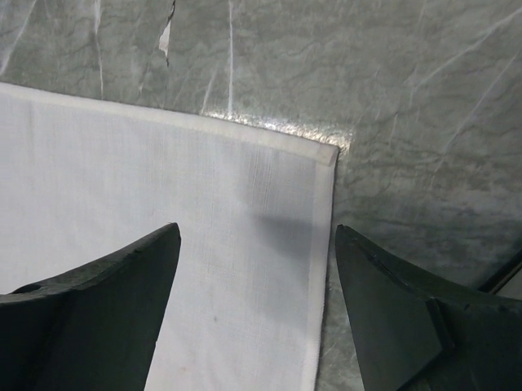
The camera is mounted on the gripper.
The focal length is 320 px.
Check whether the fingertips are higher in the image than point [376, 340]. Yes.
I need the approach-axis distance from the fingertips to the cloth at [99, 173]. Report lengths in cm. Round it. 7cm along the approach axis.
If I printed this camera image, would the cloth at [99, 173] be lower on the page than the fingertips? No.
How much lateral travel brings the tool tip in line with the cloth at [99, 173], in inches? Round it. Estimate: 5in to the left.
